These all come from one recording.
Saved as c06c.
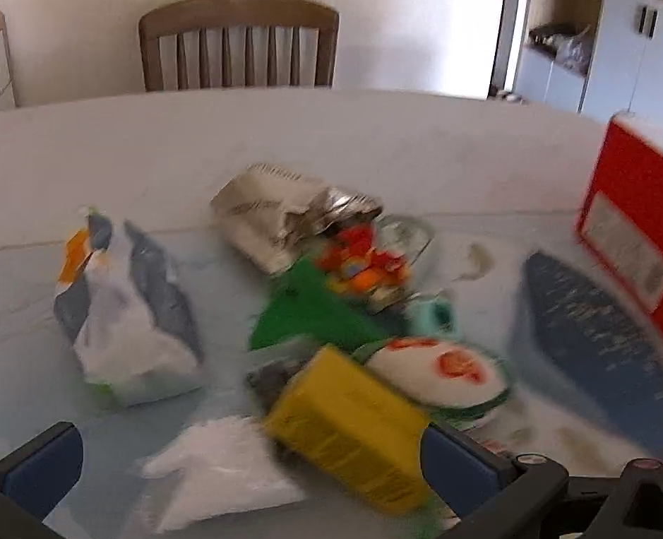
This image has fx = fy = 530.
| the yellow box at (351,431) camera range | 19 cm. |
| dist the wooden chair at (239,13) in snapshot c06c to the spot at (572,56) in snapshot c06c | 221 cm. |
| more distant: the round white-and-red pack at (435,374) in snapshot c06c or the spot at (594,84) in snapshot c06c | The spot at (594,84) in snapshot c06c. |
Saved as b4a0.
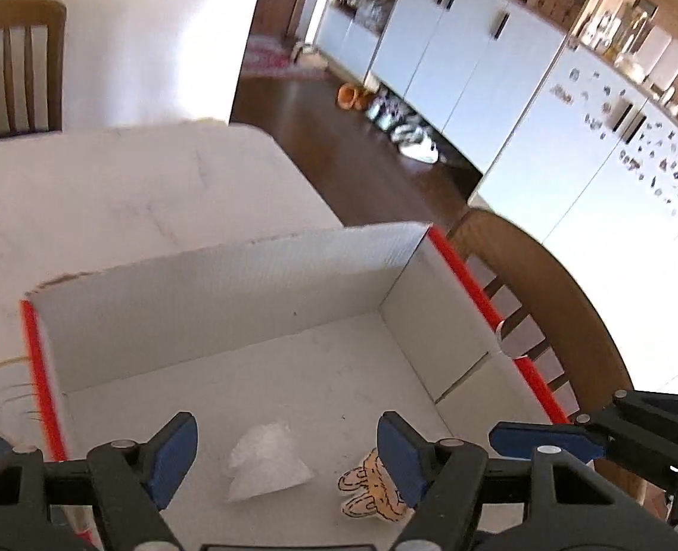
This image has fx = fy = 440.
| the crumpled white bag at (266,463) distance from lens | 26 cm. |
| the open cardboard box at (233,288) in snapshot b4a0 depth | 28 cm. |
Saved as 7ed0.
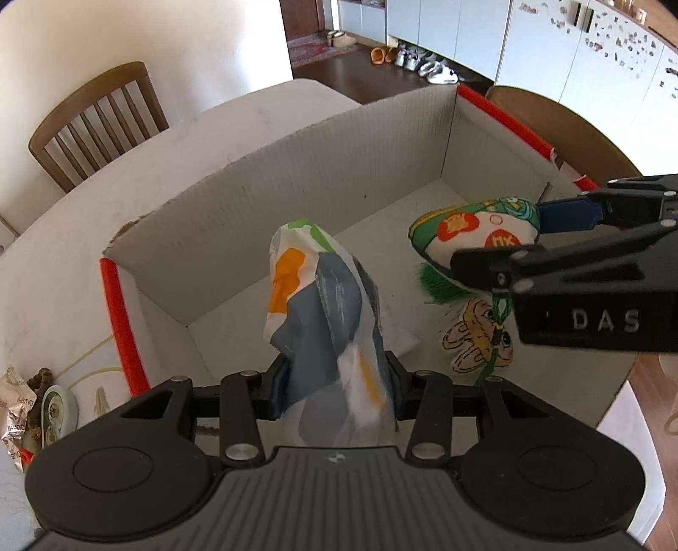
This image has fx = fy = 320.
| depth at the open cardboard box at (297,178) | 20 cm. |
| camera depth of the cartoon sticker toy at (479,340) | 18 cm. |
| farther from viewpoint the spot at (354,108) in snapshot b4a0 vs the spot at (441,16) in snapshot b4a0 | The spot at (354,108) in snapshot b4a0. |
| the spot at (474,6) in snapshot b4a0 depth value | 176 cm. |
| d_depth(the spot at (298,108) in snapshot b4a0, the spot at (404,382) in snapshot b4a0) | 188 cm. |
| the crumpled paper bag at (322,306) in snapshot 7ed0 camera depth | 12 cm. |
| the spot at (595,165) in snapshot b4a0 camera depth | 151 cm. |
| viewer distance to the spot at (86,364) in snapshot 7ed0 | 22 cm. |
